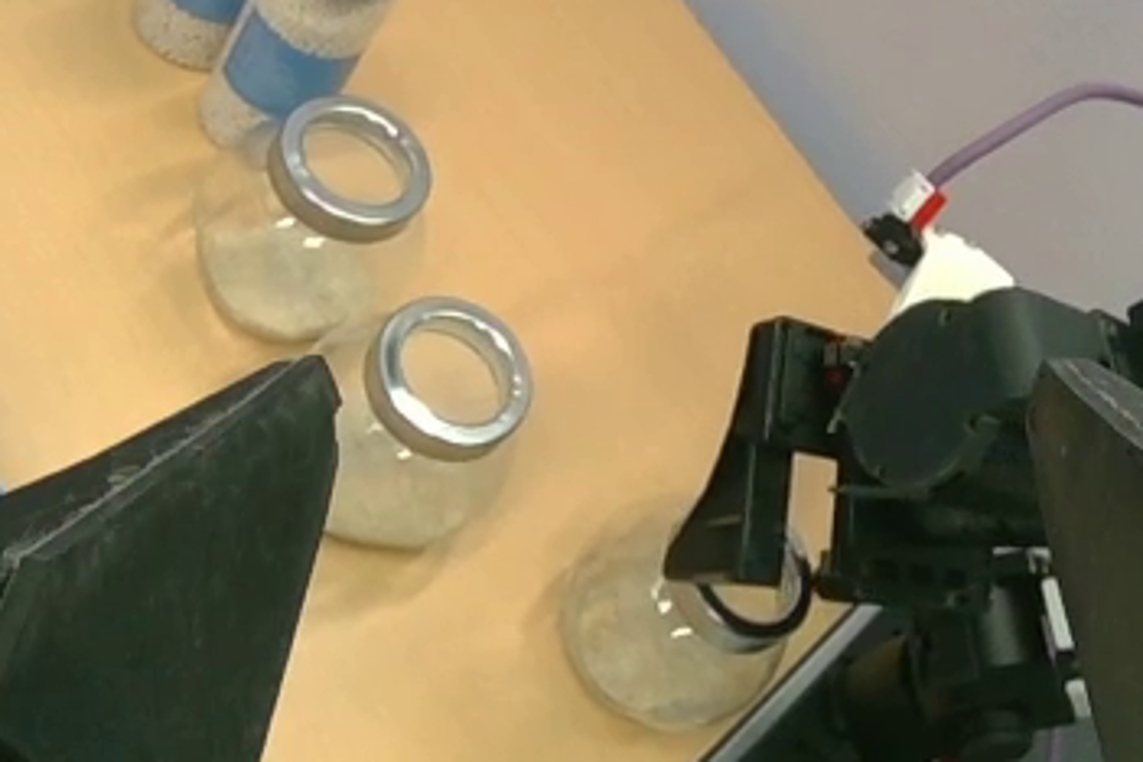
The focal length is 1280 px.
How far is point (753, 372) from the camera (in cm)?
49.0
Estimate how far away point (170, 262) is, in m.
0.579
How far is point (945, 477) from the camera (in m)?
0.366
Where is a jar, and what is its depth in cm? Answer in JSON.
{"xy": [291, 239], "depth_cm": 53.4}
